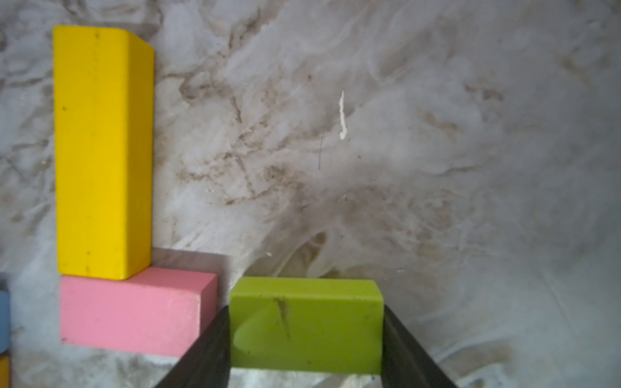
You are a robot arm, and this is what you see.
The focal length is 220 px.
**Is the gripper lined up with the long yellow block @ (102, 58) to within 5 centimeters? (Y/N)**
N

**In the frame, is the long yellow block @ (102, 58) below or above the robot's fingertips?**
above

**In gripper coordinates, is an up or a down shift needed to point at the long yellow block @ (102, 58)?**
up

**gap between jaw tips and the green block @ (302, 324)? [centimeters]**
1.3 centimeters

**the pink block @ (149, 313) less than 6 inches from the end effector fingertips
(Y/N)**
Y

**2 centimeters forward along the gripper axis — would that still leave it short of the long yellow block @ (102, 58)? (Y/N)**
Y

